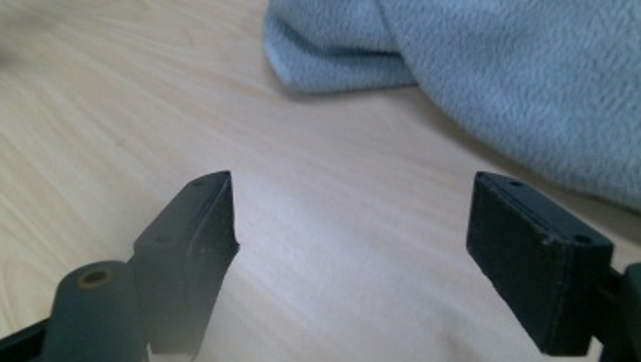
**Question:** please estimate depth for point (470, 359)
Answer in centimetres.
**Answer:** The range from the camera to point (470, 359) is 12.6 cm.

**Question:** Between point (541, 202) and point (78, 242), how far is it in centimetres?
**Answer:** Measured point to point, point (78, 242) and point (541, 202) are 19.8 cm apart.

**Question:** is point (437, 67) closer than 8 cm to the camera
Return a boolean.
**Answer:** false

